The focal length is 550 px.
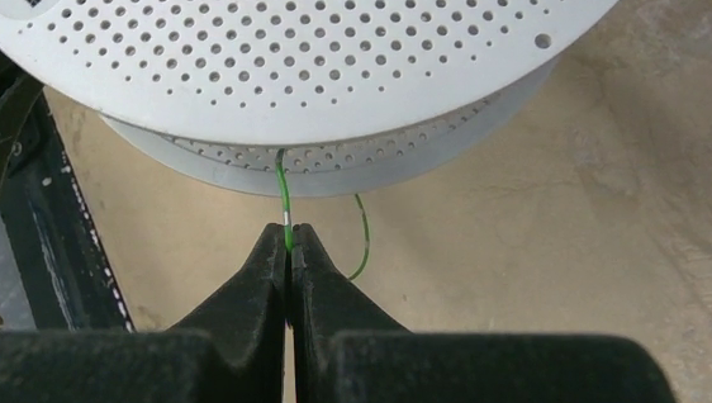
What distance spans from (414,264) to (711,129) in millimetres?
166

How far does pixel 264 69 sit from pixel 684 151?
24.9cm

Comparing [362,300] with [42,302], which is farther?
[42,302]

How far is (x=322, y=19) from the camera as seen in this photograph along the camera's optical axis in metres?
0.117

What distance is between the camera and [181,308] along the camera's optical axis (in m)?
0.426

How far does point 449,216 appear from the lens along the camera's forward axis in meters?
0.337

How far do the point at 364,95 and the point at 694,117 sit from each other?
0.237 metres

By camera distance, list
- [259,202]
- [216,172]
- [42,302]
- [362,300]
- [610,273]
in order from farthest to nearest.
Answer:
[42,302], [259,202], [610,273], [216,172], [362,300]

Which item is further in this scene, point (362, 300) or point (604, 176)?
point (604, 176)

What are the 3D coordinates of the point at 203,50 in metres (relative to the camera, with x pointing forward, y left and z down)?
(0.116, 0.033, -0.033)

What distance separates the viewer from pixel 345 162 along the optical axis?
17.7 centimetres

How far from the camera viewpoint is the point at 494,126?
0.178 m

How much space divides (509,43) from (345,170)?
0.073 meters

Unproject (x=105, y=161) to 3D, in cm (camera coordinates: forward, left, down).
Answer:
(46.8, 22.3, -3.5)

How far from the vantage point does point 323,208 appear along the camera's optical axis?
37.3 centimetres

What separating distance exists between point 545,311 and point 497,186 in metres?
0.072

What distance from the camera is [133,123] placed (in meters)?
0.113

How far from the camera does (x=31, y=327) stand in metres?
0.496

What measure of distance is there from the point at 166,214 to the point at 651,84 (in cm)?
34.3

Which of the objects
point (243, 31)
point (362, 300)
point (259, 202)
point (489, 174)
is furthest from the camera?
point (259, 202)

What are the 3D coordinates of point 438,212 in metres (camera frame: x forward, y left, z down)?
(0.340, -0.049, 0.006)

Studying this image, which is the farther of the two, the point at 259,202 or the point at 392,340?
the point at 259,202

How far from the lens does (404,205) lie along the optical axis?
349 mm
